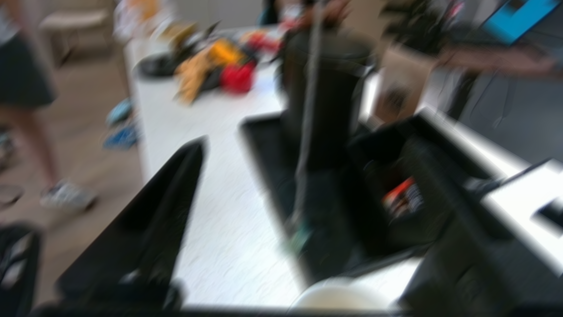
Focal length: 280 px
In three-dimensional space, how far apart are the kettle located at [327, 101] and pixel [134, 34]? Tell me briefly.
76.0 cm or so.

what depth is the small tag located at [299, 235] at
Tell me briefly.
Roughly 36.5 cm from the viewpoint.

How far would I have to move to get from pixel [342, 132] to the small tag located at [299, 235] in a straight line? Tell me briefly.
About 16.9 cm, straight-line.

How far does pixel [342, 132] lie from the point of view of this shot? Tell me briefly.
I'd estimate 43.1 cm.

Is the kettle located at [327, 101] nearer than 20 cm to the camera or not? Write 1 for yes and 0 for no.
0

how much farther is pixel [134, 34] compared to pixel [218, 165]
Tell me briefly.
It's 36.2 cm farther away.

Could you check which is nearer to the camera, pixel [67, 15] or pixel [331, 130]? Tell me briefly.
Pixel [331, 130] sits closer.

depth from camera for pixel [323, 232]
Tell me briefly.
About 36.8 cm from the camera.

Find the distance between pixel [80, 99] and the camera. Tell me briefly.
259.7 cm.

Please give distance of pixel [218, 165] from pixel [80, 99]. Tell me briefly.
About 281.0 cm, straight-line.

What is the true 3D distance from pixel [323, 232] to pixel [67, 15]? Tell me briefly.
About 373.5 cm, straight-line.

